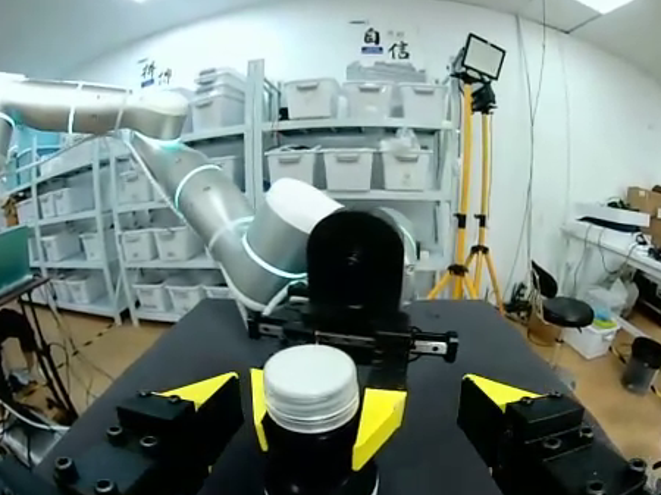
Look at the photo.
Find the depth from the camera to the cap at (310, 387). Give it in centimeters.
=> 10.7 centimeters.
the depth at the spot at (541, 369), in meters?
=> 0.369 meters.
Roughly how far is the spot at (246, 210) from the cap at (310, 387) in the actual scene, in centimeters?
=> 37.4 centimeters.
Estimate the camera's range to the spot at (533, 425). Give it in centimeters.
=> 5.6 centimeters.
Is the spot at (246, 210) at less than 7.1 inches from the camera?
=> No.
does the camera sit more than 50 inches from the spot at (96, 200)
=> Yes.
